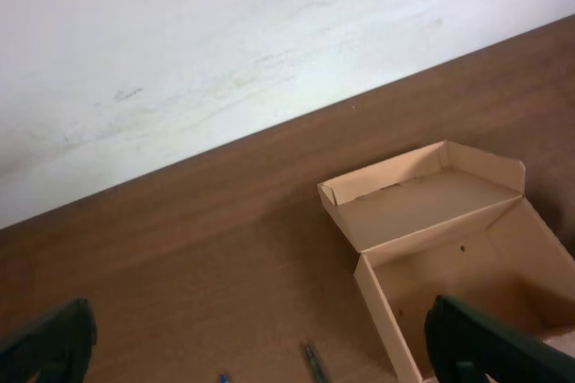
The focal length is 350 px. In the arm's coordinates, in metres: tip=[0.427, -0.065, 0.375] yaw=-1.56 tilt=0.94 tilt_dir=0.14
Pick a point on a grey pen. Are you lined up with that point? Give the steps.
Grey pen: at (314, 363)
Where the gripper would land if it went straight down: (314, 356)
Gap right in the image: about 0.000 m
Gap up in the image: about -0.007 m
Image right, in the arm's axes = (cos(yaw), sin(yaw)) = (cos(-1.56), sin(-1.56)) = (0.011, -1.000)
Image up, in the arm's axes = (-sin(yaw), cos(yaw)) = (1.000, 0.011)
Move = gap right * image right + gap up * image up = 0.000 * (0.011, -1.000) + (-0.007) * (1.000, 0.011) = (-0.007, 0.000) m
Goal = tip + move = (0.427, -0.065) + (-0.007, 0.000) = (0.420, -0.065) m
Length of the move = sqrt((-0.007)^2 + 0.000^2) = 0.007 m
Lined up (within 0.02 m)? 0.007 < 0.02, so yes
